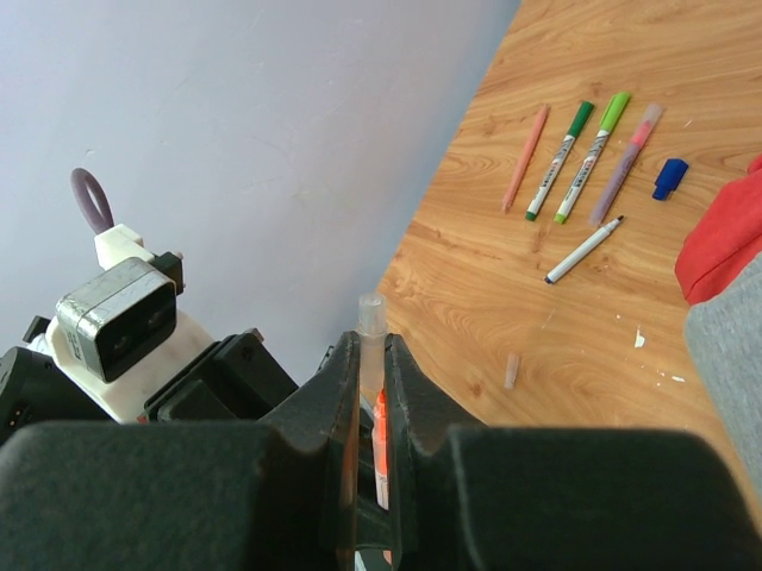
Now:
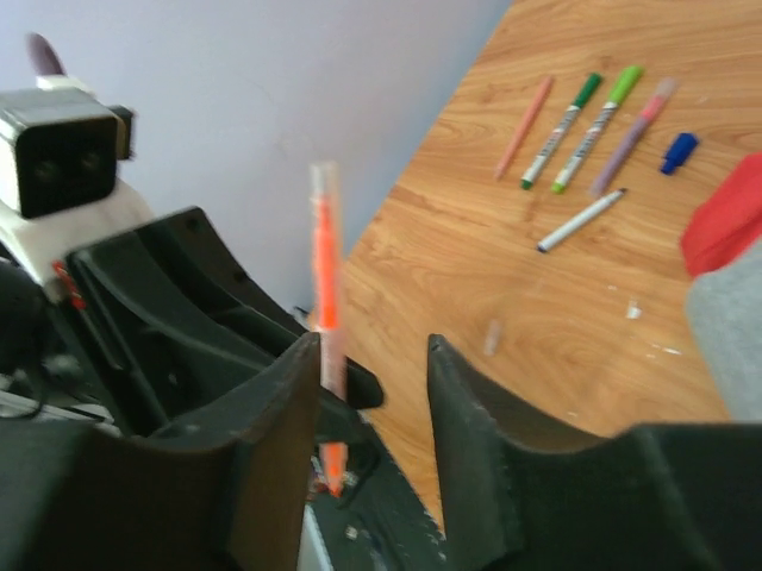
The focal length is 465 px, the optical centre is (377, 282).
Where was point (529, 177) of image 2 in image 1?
[533, 209]
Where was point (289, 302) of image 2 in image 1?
[324, 345]
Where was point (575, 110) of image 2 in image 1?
[571, 139]
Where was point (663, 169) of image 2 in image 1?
[655, 195]
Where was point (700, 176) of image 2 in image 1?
[691, 200]
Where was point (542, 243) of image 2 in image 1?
[550, 274]
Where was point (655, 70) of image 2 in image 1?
[642, 95]
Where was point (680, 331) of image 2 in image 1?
[684, 358]
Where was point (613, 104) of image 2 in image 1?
[605, 131]
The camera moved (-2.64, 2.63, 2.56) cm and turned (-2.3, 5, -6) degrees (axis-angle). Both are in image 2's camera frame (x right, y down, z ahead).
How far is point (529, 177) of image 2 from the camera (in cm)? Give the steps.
Match in image 1: (533, 209)
Lens distortion: small
Without the rotation = (533, 209) rotated by (2.3, -5, 6) degrees = (497, 206)
Parallax in x = 497 - 529 = -32 px
Pixels from centre = 497 - 377 = 120 px
Depth = (focal length * move right - pixels from centre * move ahead) / parallax = (465 * (-2.64) - 120 * 2.56) / (-32) = (-1227.6 - 307.2) / (-32) = -1534.8 / (-32) = 48.0 cm
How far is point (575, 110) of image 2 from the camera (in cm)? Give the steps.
Match in image 1: (571, 139)
Lens distortion: small
Without the rotation = (571, 139) rotated by (2.3, -5, 6) degrees = (541, 142)
Parallax in x = 541 - 575 = -34 px
Pixels from centre = 541 - 377 = 164 px
Depth = (focal length * move right - pixels from centre * move ahead) / parallax = (465 * (-2.64) - 164 * 2.56) / (-34) = (-1227.6 - 419.84) / (-34) = -1647.44 / (-34) = 48.5 cm
